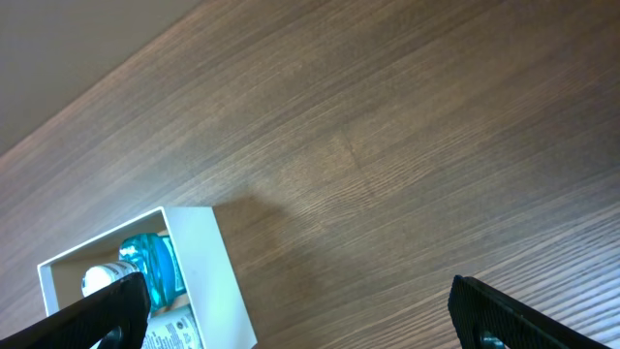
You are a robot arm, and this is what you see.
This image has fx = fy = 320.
pixel <93, 99> depth value ... 51 cm
pixel <200, 267> depth value ... 35 cm
pixel <284, 81> depth value ... 43 cm
pixel <36, 95> depth value ... 47 cm
pixel <188, 195> depth value ... 44 cm
pixel <447, 297> depth value ... 35 cm
pixel <300, 275> distance to camera ... 39 cm
3D dist pixel <200, 267> to pixel <284, 81> ... 26 cm
